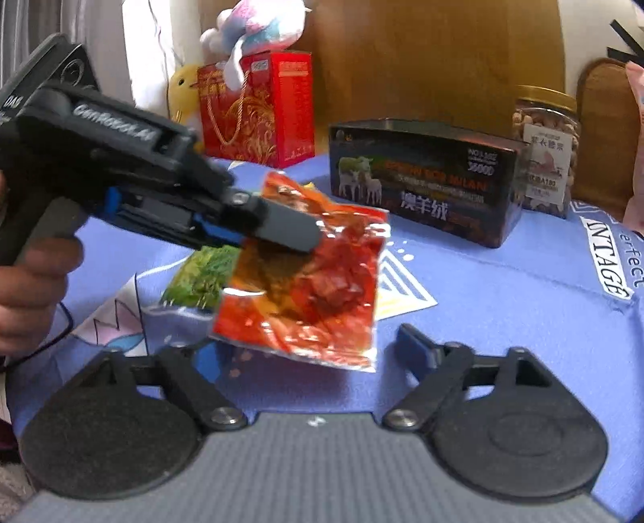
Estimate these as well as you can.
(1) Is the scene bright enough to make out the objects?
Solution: Yes, the light is good enough to see the objects clearly, though some of the finer print is soft.
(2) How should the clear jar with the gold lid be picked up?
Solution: Grip it firmly around its sides and keep it upright, rather than lifting it by the lid.
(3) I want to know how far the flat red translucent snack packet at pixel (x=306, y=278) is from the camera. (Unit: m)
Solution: About 0.127 m
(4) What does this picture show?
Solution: A hand-held black gripper is holding a shiny packet with red contents above a blue printed cloth, with another gripper's dark jaws in the foreground and a black box, a jar, a red gift bag and plush toys behind.
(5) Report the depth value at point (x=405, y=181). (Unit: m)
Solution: About 0.268 m
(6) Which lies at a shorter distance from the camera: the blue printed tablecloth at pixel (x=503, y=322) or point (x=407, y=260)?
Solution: The blue printed tablecloth at pixel (x=503, y=322)
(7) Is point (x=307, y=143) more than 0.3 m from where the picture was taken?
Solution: Yes
